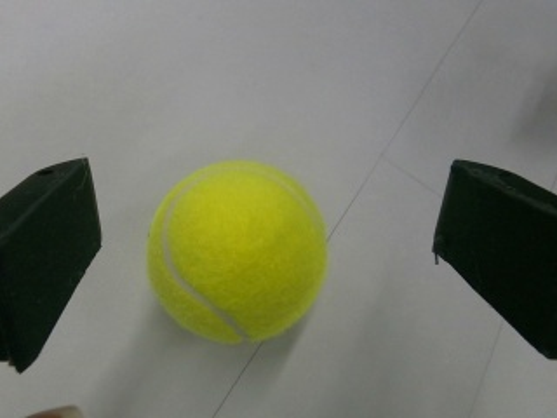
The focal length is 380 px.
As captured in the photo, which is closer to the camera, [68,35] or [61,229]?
[61,229]

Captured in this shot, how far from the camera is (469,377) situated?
0.179 metres

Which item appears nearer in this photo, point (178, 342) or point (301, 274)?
point (301, 274)

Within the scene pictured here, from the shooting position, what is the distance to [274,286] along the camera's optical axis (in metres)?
0.114

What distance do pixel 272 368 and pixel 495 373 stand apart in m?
0.105

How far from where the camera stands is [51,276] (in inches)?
2.74

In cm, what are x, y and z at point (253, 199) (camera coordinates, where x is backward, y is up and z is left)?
(-11.7, 0.3, 0.8)

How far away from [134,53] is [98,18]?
0.111 feet

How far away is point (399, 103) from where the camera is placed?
23.9 centimetres

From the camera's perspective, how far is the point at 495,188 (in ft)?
0.244

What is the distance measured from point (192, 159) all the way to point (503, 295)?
5.84 inches

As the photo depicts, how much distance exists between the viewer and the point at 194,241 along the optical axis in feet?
0.366

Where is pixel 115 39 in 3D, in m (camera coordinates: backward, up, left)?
(-0.208, 0.098, 0.094)

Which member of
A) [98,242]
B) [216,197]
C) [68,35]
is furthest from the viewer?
[68,35]

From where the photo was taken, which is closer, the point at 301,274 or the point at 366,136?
the point at 301,274

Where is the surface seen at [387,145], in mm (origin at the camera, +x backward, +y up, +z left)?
(-223, 36, -62)

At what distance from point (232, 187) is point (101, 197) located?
8.5cm

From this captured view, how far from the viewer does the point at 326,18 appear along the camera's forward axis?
0.841ft

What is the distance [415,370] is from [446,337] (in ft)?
0.077

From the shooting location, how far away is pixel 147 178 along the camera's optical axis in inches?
7.02

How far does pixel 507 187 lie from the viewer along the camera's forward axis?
7.4cm

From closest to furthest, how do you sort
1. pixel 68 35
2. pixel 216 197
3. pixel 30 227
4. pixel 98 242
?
1. pixel 30 227
2. pixel 98 242
3. pixel 216 197
4. pixel 68 35

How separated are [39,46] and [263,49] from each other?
0.128 metres
